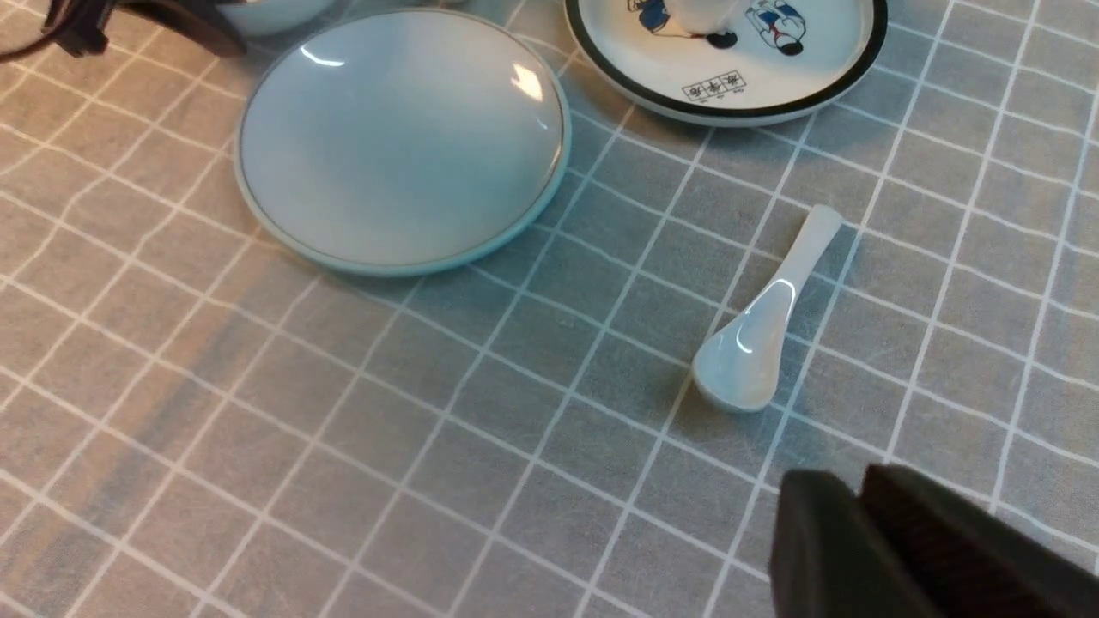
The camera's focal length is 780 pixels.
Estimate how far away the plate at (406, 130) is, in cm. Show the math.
Physical size ≈ 17.9 cm
Edge pixels: (237, 176), (568, 110)
Size in the image = √((568 − 237)² + (176 − 110)²) = 338 px
Depth = focal length × physical size / size in the image = 780 × 17.9 / 338 = 41.3 cm
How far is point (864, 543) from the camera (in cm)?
9.1
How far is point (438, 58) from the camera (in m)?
0.46
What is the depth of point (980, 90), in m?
0.46
